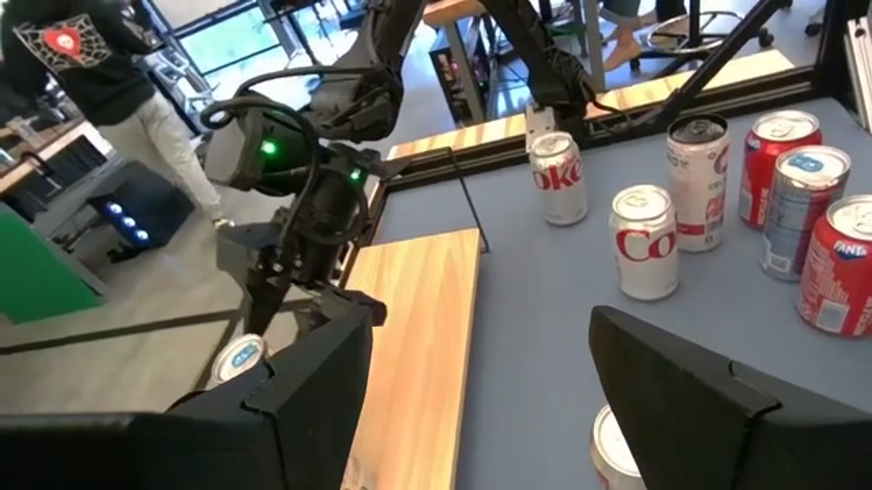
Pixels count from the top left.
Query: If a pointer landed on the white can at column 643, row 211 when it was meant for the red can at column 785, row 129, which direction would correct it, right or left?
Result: right
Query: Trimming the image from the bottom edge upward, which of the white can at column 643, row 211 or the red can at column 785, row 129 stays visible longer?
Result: the red can
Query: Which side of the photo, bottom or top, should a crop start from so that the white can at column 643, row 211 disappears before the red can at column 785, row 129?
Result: bottom
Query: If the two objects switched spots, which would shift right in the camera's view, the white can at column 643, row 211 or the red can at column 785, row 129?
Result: the white can
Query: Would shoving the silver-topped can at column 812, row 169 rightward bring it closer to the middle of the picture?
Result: no
